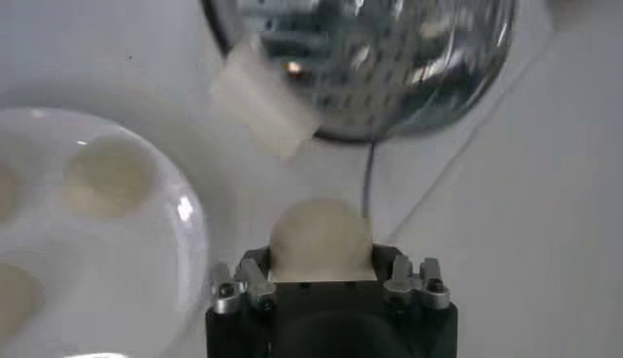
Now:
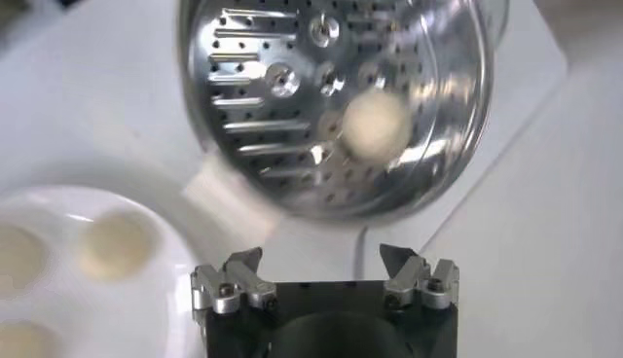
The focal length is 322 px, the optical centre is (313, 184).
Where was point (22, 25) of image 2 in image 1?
out of view
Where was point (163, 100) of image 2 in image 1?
[164, 21]
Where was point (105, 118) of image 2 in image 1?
[96, 34]
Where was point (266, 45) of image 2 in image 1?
out of view
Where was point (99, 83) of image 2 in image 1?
out of view
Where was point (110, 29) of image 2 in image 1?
out of view
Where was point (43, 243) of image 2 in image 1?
[23, 171]
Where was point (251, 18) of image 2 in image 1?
out of view
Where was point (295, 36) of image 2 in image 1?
out of view
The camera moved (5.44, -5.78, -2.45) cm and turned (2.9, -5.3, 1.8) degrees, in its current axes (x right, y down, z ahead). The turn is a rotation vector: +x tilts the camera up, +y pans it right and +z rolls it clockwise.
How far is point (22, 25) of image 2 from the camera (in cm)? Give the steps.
Same point in image 1: out of view, so can't triangulate
Depth ~ 38.4 cm
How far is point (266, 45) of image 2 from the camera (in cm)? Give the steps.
Same point in image 1: out of view, so can't triangulate
Depth ~ 33.0 cm
